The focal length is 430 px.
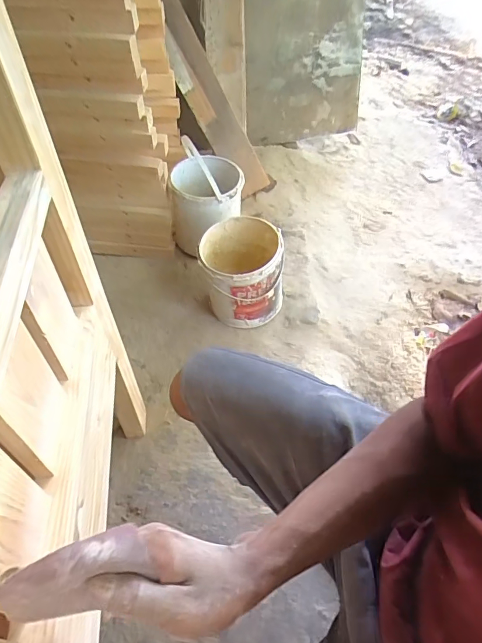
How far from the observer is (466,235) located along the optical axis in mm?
1384

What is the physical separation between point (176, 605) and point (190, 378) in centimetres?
29.5

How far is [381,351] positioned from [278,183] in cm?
60.5

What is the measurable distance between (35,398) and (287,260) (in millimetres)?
814

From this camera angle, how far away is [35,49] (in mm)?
777

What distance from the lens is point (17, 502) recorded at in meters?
0.34

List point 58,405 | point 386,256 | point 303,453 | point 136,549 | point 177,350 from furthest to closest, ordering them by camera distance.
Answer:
point 386,256 → point 177,350 → point 303,453 → point 58,405 → point 136,549

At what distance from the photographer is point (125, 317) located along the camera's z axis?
1.06 metres

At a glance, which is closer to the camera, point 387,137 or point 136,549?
point 136,549

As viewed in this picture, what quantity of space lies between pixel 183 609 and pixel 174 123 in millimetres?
1172

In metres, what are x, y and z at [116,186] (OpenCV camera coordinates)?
(-0.290, -0.316, 1.003)

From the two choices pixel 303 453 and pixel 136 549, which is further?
pixel 303 453

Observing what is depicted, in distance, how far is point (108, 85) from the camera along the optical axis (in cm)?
80.3

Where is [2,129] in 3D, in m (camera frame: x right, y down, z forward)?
(-0.212, -0.171, 0.381)

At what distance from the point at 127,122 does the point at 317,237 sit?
59.0 cm

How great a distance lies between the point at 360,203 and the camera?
1367mm

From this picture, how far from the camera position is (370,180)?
1493mm

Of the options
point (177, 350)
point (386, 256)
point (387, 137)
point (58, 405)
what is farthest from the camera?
point (387, 137)

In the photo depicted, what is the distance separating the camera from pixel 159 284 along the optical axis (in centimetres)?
111.1

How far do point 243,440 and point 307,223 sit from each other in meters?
0.84

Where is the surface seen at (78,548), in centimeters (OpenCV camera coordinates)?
(-10.4, 14.5, 27.4)

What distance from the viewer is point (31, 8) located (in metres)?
0.72

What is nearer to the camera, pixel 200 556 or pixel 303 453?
pixel 200 556
